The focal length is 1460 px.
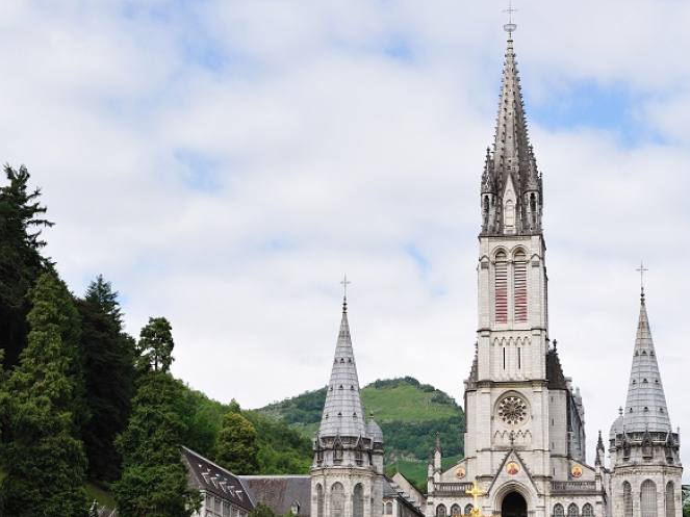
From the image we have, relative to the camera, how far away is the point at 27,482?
5928 centimetres

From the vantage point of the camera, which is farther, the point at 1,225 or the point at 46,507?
the point at 1,225

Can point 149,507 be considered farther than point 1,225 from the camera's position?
No

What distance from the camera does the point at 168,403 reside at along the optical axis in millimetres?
67567

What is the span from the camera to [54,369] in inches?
2447

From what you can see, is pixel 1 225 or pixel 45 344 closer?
pixel 45 344

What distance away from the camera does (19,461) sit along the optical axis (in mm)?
58687

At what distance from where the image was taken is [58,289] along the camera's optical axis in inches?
2730

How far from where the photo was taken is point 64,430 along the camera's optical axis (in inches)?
2398

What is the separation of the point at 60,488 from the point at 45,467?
1.07 meters

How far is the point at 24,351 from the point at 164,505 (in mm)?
9338

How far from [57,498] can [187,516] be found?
31.4ft

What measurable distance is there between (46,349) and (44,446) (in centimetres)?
522

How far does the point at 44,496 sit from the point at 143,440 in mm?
7658

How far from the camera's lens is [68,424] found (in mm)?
61541

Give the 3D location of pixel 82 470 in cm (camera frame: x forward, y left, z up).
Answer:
(6205, 1117, -904)

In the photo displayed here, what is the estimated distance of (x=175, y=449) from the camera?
66.6 metres

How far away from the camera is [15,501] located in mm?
58686

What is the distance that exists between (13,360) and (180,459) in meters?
14.7

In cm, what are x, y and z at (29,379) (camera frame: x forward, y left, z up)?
(6109, 1322, -506)

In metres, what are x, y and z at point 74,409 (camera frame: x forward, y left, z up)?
(73.90, 13.72, -7.65)
